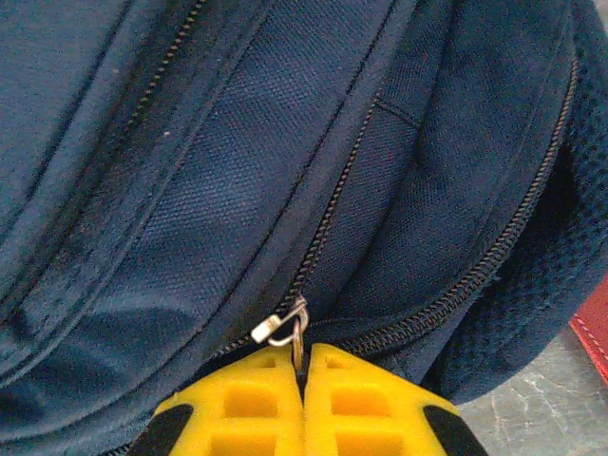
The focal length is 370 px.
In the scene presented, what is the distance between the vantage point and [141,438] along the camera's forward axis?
5.5 centimetres

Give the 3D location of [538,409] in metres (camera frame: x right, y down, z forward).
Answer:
(0.095, 0.076, 0.151)

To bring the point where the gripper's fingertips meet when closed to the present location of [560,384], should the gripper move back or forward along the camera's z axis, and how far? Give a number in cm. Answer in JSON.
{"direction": "forward", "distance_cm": 5.7}

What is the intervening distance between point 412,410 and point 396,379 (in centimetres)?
1.0

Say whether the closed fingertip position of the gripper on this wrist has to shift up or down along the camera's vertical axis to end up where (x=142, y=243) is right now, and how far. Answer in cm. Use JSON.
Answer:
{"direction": "up", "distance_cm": 3.1}

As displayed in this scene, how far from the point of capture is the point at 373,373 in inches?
2.94

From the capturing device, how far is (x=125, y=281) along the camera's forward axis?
0.267ft

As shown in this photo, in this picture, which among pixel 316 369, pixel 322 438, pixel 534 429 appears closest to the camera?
pixel 322 438

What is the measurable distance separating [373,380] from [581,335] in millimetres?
126

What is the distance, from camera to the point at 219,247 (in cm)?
8.3

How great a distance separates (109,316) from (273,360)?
1.51 inches

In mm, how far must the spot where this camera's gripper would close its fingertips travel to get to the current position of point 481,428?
107

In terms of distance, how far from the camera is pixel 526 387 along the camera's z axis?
153 millimetres

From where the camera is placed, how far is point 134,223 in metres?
0.079

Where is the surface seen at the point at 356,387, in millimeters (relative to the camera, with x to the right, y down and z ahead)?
(9, 31, 71)

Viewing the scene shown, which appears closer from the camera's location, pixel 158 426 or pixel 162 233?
pixel 158 426

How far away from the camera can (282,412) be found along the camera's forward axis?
0.203ft

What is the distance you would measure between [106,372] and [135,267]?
0.029 m

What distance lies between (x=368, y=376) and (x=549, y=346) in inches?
4.75

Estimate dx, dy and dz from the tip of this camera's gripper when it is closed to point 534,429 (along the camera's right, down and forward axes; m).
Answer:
(0.092, 0.049, 0.057)

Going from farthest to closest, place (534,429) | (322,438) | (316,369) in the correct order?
(534,429) > (316,369) > (322,438)

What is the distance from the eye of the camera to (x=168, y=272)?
8.1 cm

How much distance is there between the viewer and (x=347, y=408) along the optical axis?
70 mm

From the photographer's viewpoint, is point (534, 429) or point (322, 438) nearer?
point (322, 438)

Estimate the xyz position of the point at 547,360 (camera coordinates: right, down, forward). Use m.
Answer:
(0.099, 0.056, 0.152)

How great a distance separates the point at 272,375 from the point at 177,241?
1.37 inches

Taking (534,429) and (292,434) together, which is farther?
(534,429)
